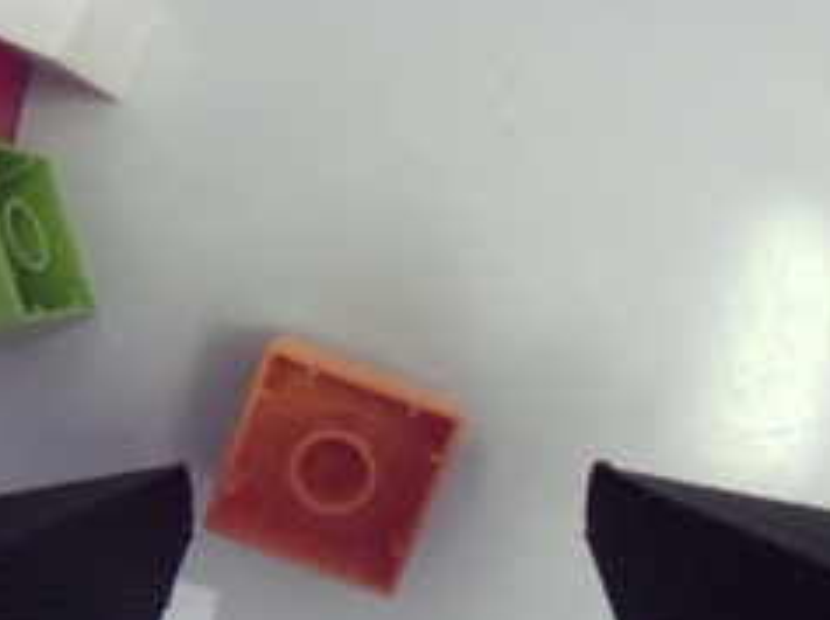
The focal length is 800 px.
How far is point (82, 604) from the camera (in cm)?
7.4
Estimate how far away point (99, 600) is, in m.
0.078
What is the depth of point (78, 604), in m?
0.073
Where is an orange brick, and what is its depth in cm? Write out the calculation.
Location: (334, 460)
Endpoints: (234, 427), (427, 501)
Span in pixels = √((427 - 234)² + (501 - 427)²) = 207 px
Real span ≈ 3.2 cm
Depth = focal length · real span / span in pixels = 800 · 3.2 / 207 = 12.4 cm
